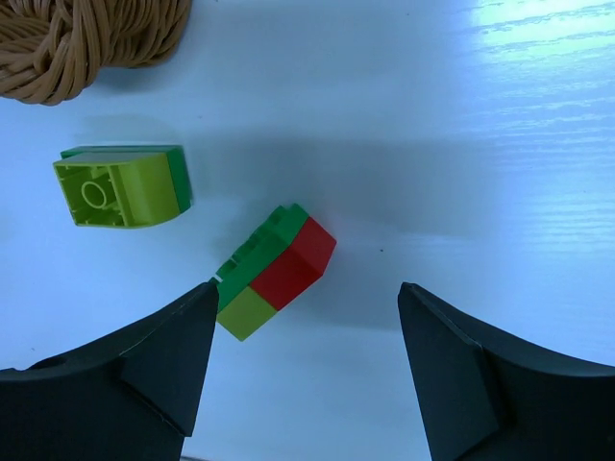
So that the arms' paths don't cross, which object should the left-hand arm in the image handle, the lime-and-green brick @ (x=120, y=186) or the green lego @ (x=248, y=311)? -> the lime-and-green brick
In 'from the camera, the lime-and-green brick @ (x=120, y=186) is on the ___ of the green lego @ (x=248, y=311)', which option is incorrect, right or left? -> right
